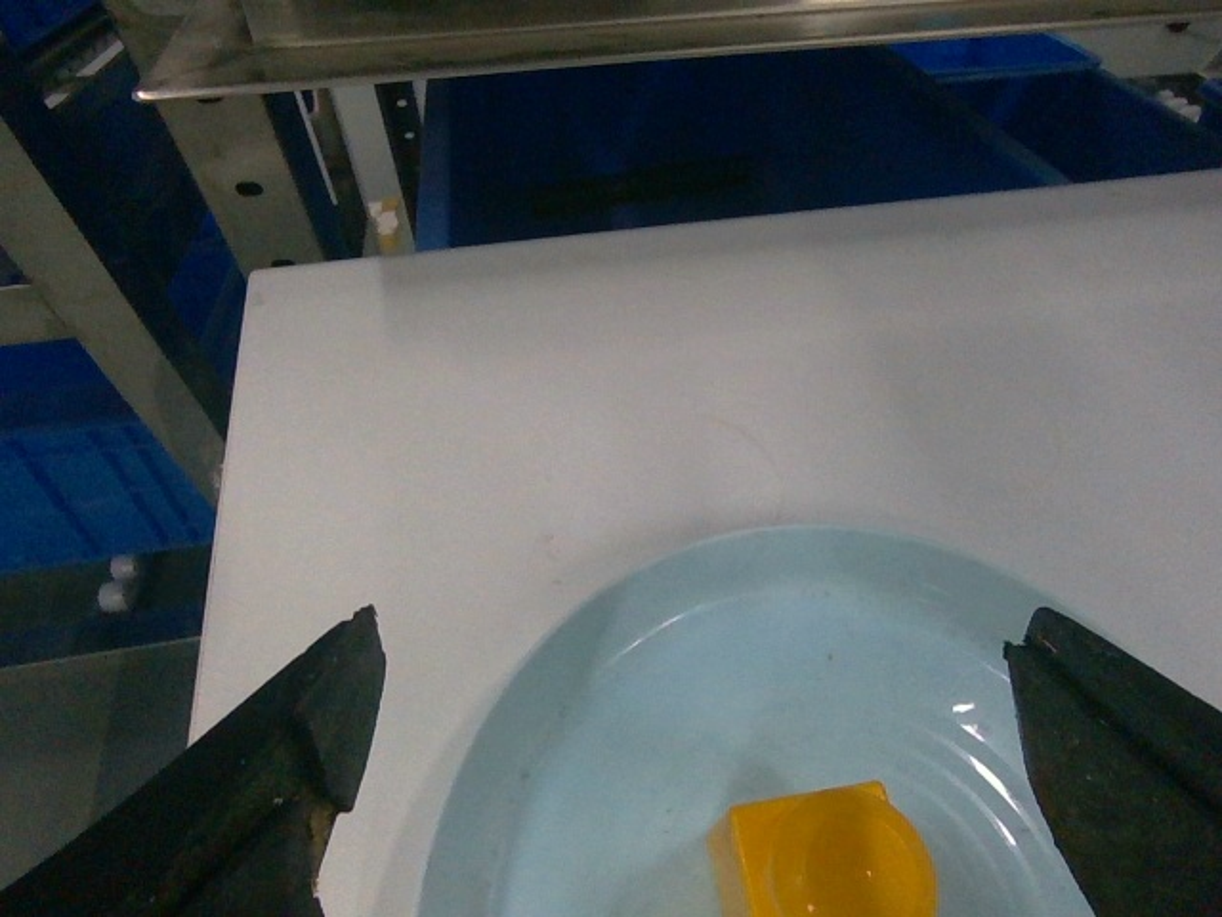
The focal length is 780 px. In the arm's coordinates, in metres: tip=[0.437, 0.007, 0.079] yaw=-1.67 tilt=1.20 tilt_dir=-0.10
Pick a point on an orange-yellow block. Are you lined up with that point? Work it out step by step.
Orange-yellow block: at (837, 851)
Going straight down, the gripper lands at: (670, 835)
Gap right in the picture: about 0.025 m
Gap up in the picture: about -0.015 m
Picture right, in the arm's axes = (cos(yaw), sin(yaw)) = (cos(-1.67), sin(-1.67)) = (-0.099, -0.995)
Picture up, in the arm's axes = (-sin(yaw), cos(yaw)) = (0.995, -0.099)
Move = gap right * picture right + gap up * picture up = 0.025 * (-0.099, -0.995) + (-0.015) * (0.995, -0.099) = (-0.017, -0.023) m
Goal = tip + move = (0.437, 0.007) + (-0.017, -0.023) = (0.420, -0.016) m
Length of the move = sqrt((-0.017)^2 + (-0.023)^2) = 0.029 m
Lined up (within 0.02 m)? 0.029 >= 0.02, so no
